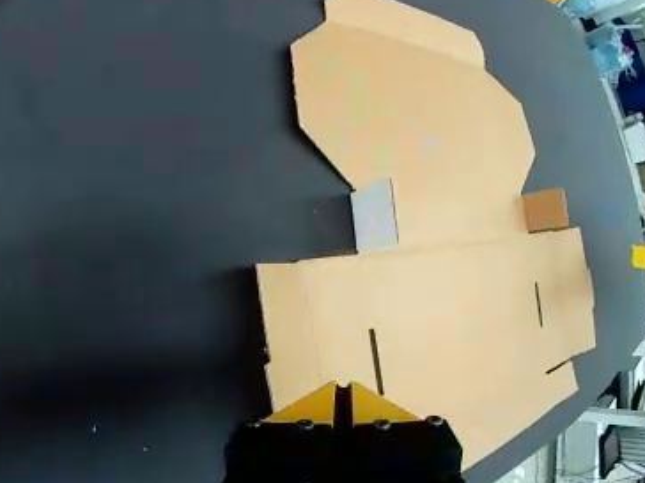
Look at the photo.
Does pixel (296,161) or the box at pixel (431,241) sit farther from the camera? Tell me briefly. Looks like the box at pixel (431,241).
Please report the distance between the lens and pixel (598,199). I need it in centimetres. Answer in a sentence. That's 42.0 cm.
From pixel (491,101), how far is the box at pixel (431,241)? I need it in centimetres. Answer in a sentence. It's about 17.6 cm.
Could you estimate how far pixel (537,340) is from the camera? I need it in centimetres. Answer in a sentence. It's 29.7 cm away.
